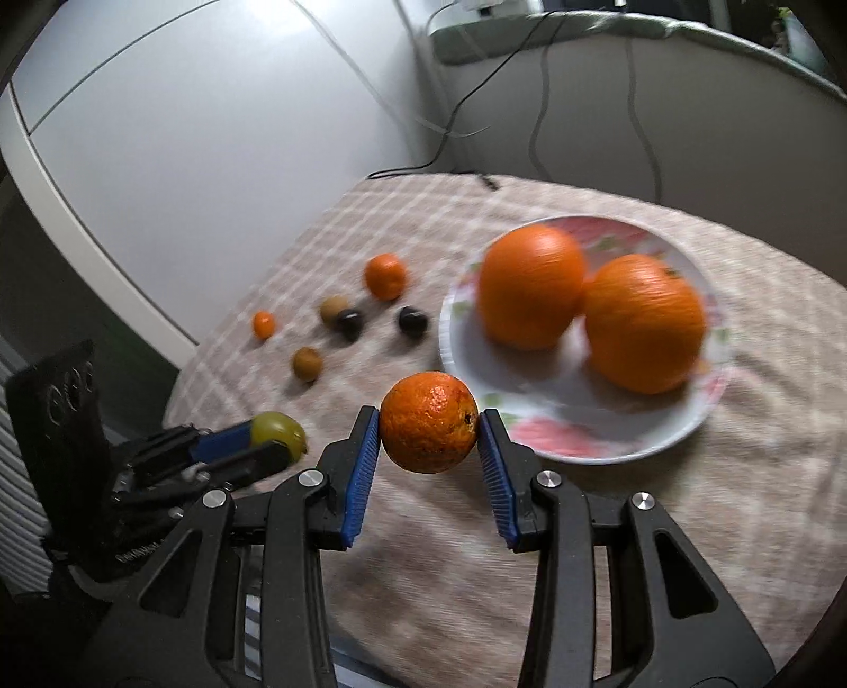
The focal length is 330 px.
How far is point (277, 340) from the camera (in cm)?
28.9
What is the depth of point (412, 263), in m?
0.294
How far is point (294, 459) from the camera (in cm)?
15.5
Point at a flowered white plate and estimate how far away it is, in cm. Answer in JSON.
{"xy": [530, 417], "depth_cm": 15.2}
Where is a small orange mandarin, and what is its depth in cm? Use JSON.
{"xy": [428, 422], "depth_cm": 10.5}
